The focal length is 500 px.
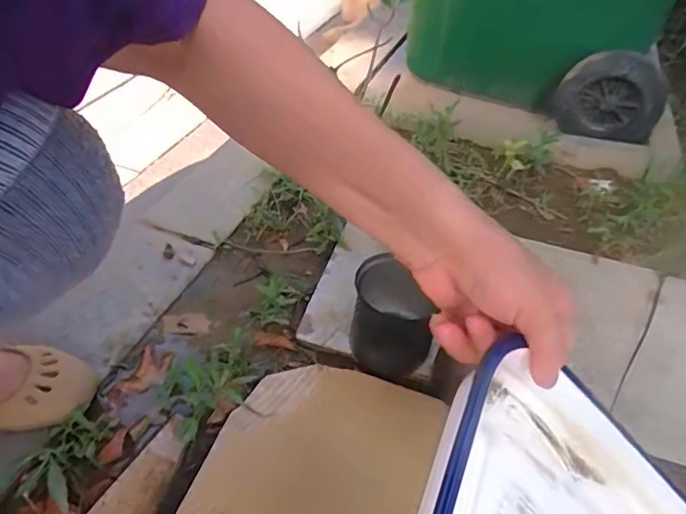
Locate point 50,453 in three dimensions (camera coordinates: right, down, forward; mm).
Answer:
(-299, 201, 502)

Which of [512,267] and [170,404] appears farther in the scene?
[170,404]

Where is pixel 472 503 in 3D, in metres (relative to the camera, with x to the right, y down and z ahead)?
(0.072, 0.137, 0.278)

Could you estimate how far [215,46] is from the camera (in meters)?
0.31

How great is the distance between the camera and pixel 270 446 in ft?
2.00

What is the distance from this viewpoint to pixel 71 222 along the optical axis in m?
0.28

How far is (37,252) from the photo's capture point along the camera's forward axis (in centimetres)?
27.8

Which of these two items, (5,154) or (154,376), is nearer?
(5,154)

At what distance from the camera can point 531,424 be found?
1.104ft

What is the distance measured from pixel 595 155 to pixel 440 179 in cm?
82.8

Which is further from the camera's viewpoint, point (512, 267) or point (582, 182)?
point (582, 182)

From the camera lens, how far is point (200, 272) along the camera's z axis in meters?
0.72

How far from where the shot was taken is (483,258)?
282 mm

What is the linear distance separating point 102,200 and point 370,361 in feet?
1.28

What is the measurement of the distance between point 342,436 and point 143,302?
32.1 centimetres

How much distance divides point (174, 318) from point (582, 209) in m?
0.72

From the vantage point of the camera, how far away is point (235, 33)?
310 mm

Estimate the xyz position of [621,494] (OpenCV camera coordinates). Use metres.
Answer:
(0.211, 0.181, 0.383)

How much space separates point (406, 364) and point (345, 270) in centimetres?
18.1

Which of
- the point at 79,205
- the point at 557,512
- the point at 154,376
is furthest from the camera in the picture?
the point at 154,376

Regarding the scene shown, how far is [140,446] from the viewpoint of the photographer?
1.753ft

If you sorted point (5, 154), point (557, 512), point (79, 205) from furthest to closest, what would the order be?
point (557, 512), point (79, 205), point (5, 154)

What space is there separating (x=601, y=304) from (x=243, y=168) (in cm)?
61.6
